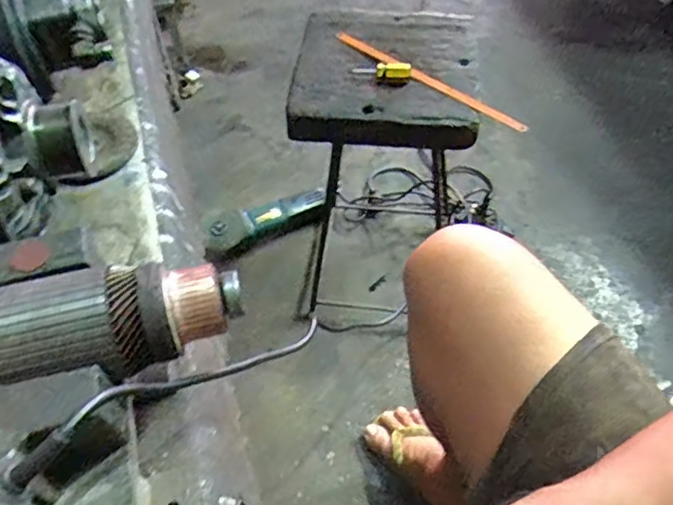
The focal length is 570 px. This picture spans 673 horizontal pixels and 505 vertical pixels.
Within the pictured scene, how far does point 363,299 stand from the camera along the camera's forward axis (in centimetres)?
110.8

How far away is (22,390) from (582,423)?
1.260 feet

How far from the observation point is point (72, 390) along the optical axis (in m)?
0.320

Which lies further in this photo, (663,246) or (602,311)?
(663,246)

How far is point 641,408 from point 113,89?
59.9 cm

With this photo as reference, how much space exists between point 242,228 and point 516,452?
31.36 inches

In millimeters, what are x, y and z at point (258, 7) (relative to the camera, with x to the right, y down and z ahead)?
(-228, -715, 1660)

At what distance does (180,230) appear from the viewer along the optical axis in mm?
543

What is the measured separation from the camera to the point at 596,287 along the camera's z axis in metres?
1.155

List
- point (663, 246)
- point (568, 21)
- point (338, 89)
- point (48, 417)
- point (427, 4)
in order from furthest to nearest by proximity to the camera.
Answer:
1. point (427, 4)
2. point (568, 21)
3. point (663, 246)
4. point (338, 89)
5. point (48, 417)

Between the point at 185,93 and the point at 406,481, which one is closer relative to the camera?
the point at 406,481

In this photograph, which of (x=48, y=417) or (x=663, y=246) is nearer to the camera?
(x=48, y=417)

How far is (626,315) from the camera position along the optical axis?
1.108 m

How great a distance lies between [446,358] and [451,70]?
0.398 metres

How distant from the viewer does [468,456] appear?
1.796 ft

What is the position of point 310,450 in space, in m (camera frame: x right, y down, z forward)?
(-0.043, 0.334, 0.956)

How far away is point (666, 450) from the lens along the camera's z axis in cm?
35.3

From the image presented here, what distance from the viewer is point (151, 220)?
1.693 feet

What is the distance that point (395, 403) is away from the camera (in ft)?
3.261

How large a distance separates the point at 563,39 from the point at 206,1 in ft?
3.333

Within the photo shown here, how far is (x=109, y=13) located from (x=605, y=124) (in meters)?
1.449

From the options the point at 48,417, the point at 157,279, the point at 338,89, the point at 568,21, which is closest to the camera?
the point at 48,417

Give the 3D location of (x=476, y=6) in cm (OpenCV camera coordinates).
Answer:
(41.4, -72.7, 167.7)
